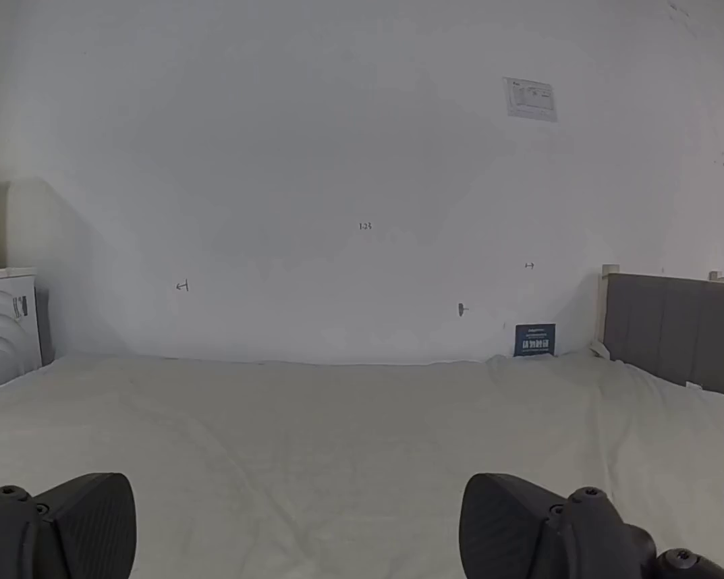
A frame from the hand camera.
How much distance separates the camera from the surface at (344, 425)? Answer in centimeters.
Roughly 75.0 cm from the viewpoint.

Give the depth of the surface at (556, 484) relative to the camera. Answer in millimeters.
522 mm from the camera.

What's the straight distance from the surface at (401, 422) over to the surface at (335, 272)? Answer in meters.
Roughly 0.640 m.

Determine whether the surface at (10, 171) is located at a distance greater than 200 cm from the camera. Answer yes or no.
No.

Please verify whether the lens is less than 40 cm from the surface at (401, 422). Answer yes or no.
No.

